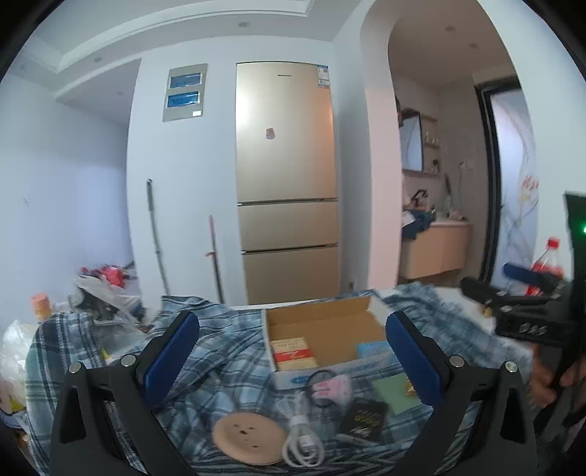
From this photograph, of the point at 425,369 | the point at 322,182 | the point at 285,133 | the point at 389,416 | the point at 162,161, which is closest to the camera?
the point at 425,369

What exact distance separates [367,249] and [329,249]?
329mm

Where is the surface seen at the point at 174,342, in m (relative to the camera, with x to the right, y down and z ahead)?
(-0.049, 0.040, 0.079)

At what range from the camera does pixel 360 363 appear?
27.8 cm

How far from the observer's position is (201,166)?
1.448 metres

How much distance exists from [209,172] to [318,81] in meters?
0.961

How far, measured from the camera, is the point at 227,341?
0.371 metres

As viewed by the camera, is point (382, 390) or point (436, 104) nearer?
point (382, 390)

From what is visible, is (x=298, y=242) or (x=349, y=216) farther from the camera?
(x=349, y=216)

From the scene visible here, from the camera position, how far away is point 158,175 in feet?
4.567

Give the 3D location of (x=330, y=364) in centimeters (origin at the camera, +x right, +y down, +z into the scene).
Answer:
(6.0, 18.4, 31.8)

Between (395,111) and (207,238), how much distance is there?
158.9 centimetres

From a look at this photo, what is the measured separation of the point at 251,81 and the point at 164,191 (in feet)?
3.265

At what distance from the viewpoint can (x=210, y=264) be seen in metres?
1.615

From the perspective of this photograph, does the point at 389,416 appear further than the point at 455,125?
No

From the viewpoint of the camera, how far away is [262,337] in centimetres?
40.0

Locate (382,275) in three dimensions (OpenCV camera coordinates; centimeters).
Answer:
(59.8, 18.9, 141.3)

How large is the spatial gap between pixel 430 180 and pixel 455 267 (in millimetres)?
846

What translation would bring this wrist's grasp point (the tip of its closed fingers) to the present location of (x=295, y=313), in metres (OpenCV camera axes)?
(0.005, 0.100, 0.310)

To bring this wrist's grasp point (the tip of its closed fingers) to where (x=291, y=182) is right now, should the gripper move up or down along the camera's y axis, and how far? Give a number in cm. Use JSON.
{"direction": "up", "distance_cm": 35.9}

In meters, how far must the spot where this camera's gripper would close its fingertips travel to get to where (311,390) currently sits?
0.209

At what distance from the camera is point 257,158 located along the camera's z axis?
3.417 ft

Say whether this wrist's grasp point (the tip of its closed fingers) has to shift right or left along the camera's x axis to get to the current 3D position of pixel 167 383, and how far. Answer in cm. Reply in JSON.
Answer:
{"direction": "left", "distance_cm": 5.0}

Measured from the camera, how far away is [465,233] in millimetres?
1476

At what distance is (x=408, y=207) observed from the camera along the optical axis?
56.42 inches

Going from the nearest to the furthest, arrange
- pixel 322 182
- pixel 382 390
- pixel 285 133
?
pixel 382 390 < pixel 285 133 < pixel 322 182

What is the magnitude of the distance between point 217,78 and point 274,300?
165.6 cm
